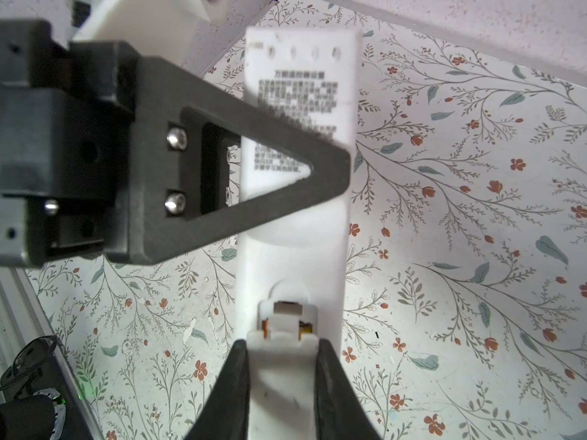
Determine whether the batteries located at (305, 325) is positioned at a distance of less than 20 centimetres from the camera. Yes
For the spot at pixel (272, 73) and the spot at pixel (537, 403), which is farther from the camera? The spot at pixel (537, 403)
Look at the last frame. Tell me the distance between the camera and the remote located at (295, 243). 10.1 centimetres
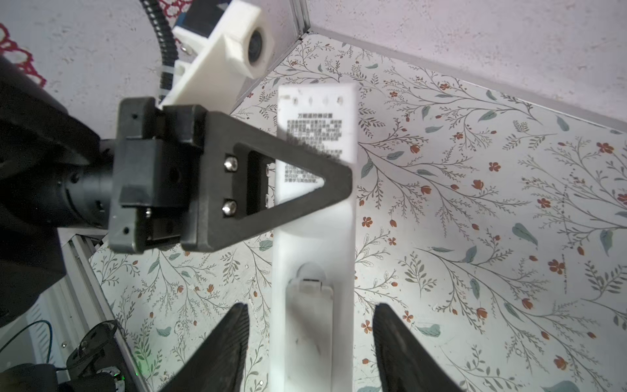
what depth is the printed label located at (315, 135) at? 12.5 centimetres
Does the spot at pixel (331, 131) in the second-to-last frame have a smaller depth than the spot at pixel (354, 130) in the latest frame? Yes
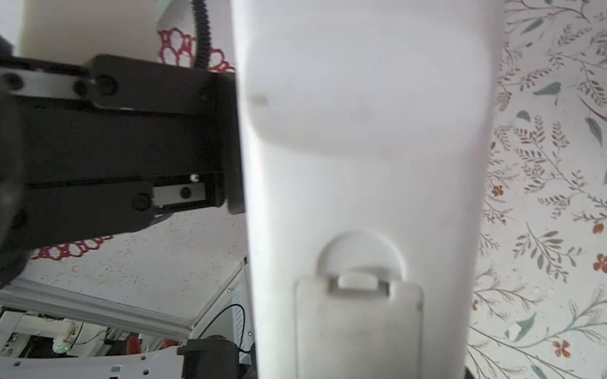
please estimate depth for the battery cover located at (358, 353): 6.0 centimetres
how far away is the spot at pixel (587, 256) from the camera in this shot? 25.4 centimetres
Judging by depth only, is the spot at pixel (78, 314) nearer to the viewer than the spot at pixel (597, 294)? No
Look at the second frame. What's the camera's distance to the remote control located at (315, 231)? 12.2 centimetres
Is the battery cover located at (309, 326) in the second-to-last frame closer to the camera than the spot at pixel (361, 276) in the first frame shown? Yes
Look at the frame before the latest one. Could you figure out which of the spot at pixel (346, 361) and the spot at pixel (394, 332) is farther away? The spot at pixel (346, 361)
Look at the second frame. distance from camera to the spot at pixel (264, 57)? 15.5 centimetres
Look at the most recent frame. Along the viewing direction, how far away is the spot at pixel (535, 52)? 39.2 centimetres
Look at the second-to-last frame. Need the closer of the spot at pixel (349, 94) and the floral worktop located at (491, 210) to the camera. The spot at pixel (349, 94)
